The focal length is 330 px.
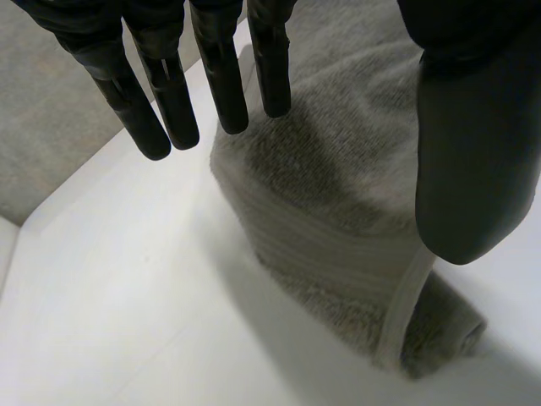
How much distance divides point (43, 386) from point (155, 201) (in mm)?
178

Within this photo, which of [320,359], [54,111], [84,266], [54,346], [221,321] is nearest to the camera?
[320,359]

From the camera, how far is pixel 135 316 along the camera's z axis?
0.794 feet

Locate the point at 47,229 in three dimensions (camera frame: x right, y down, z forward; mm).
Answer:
(-336, 36, 495)

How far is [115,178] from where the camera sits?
0.464 meters

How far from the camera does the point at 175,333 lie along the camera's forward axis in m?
0.209

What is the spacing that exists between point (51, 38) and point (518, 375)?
70.2 centimetres

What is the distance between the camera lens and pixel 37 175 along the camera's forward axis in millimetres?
607

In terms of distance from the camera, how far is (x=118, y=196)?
0.409 m

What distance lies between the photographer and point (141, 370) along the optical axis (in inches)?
8.10

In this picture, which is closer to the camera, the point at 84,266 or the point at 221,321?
the point at 221,321

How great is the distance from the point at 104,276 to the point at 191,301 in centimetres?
13.4

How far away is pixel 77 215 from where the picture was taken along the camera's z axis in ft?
1.496

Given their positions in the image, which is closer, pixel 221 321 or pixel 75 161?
pixel 221 321

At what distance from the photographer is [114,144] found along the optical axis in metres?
0.596

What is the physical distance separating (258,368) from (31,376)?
232 mm

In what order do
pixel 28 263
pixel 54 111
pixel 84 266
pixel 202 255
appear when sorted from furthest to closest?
pixel 54 111, pixel 28 263, pixel 84 266, pixel 202 255

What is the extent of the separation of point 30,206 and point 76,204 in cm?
21.0

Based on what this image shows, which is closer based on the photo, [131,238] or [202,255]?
[202,255]

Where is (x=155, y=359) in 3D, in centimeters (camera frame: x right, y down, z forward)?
(-7.2, 9.5, 20.5)

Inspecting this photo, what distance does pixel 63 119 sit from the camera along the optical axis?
59.1cm

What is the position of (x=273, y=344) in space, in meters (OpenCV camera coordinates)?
(0.001, 0.070, 0.167)

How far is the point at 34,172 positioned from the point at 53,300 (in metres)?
0.376
